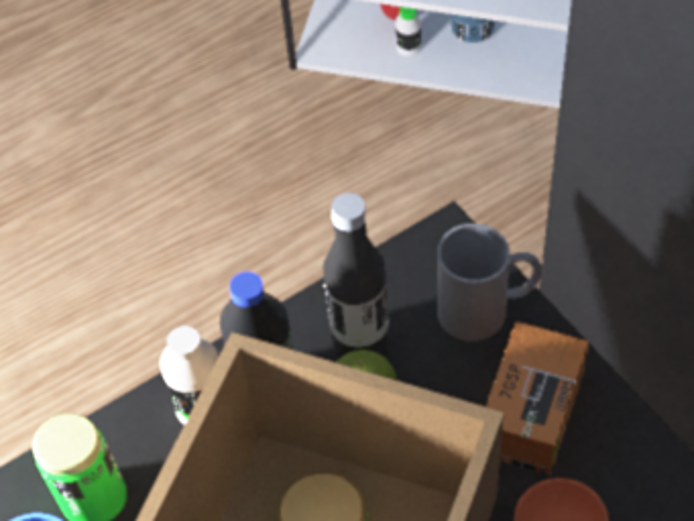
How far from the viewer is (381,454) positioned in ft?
4.224

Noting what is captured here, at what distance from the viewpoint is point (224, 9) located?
2647mm

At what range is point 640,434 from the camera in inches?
52.43

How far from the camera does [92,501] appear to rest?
126.5 centimetres

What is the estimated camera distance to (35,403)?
7.051ft

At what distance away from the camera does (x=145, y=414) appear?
1.381 m

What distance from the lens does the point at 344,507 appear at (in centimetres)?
126.3

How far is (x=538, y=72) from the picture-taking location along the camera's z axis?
8.184ft

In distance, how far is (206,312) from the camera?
223.4 centimetres
